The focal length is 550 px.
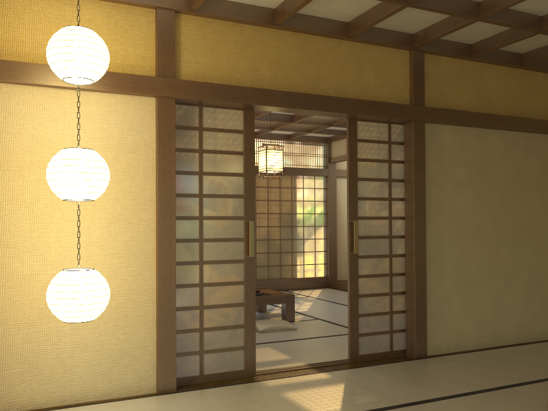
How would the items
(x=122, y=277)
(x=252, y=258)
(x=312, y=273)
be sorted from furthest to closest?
(x=312, y=273) > (x=252, y=258) > (x=122, y=277)

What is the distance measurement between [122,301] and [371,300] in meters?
2.31

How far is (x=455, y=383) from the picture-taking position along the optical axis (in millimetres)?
4296

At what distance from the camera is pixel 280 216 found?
34.7 ft

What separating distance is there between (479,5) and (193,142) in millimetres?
2550

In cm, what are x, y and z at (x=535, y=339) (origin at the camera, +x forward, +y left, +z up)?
(588, -280, -143)

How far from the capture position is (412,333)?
5157 mm

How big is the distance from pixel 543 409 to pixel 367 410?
1175mm

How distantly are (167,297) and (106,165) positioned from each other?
1.27 meters

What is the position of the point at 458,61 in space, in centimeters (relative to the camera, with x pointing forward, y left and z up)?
(553, -183, 143)

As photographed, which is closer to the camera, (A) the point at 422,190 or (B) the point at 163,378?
(B) the point at 163,378

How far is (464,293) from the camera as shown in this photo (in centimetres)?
547

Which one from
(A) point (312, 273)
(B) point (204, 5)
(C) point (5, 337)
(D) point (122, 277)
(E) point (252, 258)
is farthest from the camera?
(A) point (312, 273)

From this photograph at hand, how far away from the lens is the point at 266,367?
4.79 meters

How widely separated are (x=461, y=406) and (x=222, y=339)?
1883 mm

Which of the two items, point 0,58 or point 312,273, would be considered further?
point 312,273

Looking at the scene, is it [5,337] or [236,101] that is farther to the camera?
[236,101]

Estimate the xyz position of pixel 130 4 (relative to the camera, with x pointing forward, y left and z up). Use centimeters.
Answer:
(411, 106, 149)

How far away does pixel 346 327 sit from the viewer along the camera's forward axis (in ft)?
21.8

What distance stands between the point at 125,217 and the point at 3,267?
2.89 ft

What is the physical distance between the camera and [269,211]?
10.5m

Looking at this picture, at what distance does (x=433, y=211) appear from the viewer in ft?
17.5

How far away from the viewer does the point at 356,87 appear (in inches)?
196
